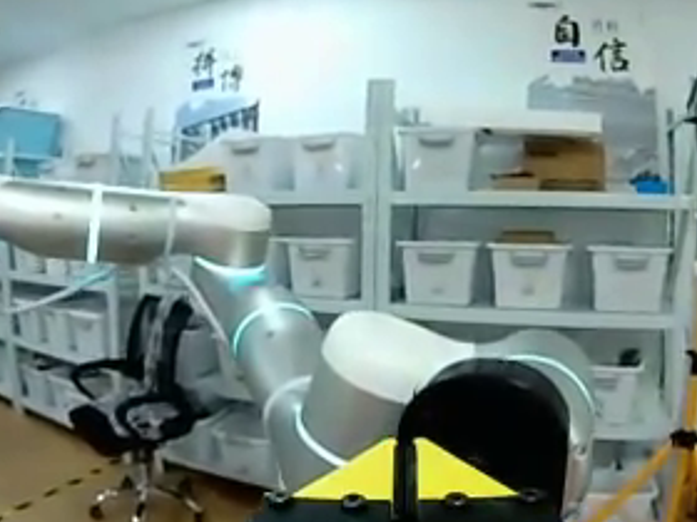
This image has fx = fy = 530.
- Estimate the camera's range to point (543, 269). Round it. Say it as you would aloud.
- One hundred seventy-two centimetres.
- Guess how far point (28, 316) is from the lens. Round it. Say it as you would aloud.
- Two hundred eighty-nine centimetres.
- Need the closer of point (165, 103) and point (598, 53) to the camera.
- Point (598, 53).
